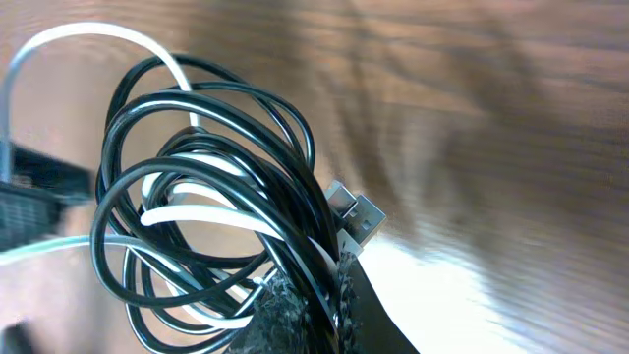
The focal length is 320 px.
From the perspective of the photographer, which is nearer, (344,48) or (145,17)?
(344,48)

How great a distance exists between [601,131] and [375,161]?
0.09m

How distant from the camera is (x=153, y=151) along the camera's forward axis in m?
0.29

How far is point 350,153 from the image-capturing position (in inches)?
7.21

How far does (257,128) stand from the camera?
0.10 meters

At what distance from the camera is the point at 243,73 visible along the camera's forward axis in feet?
0.78

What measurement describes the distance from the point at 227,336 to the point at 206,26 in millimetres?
249

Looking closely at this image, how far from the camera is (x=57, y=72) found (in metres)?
0.45

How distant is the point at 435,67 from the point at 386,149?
0.157 ft

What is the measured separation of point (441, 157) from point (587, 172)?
5.5 cm

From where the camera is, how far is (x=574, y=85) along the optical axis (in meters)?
0.13

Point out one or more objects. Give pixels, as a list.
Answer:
- coil (207, 198)

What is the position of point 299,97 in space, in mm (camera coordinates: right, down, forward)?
(-8, -50, 206)

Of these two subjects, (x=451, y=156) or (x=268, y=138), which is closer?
(x=268, y=138)

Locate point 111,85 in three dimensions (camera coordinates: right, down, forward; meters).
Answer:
(-0.225, -0.102, 0.355)

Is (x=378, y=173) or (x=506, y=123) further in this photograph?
(x=378, y=173)

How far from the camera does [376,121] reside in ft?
0.58

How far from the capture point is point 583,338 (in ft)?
0.40
